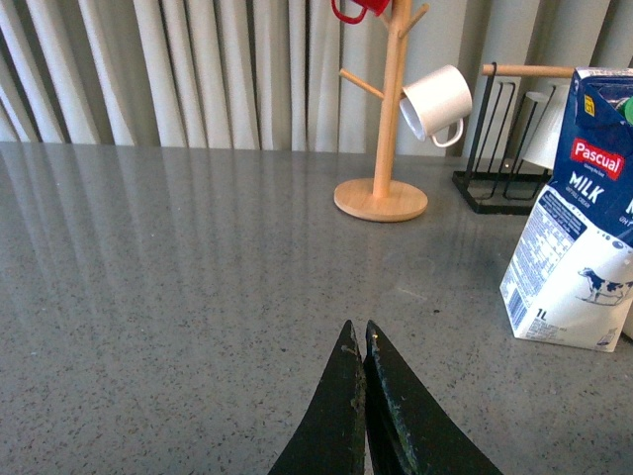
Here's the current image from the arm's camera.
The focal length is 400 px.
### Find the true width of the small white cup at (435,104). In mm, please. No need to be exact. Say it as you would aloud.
eighty millimetres

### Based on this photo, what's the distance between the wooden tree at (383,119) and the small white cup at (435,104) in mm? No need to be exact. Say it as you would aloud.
sixty-three millimetres

